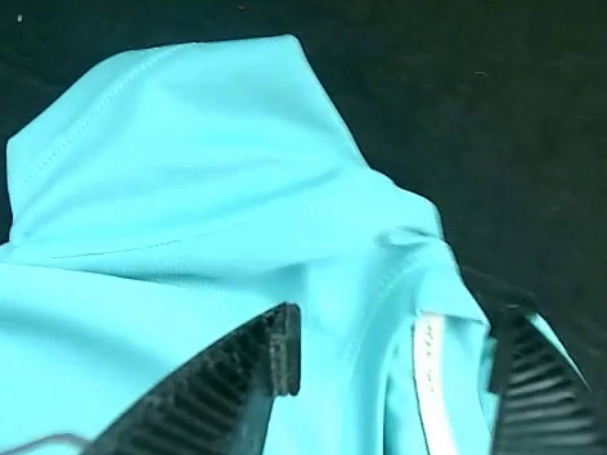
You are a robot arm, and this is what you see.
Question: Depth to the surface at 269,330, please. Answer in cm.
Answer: Somewhere near 12.4 cm.

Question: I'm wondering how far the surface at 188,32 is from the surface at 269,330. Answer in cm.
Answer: Roughly 13.8 cm in a straight line.

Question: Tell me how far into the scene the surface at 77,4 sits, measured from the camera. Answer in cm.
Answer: Somewhere near 22.0 cm.

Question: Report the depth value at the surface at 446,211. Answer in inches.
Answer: Around 8.5 in.

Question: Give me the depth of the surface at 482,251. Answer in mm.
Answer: 217 mm or so.

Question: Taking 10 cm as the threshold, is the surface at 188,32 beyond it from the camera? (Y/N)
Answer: Y

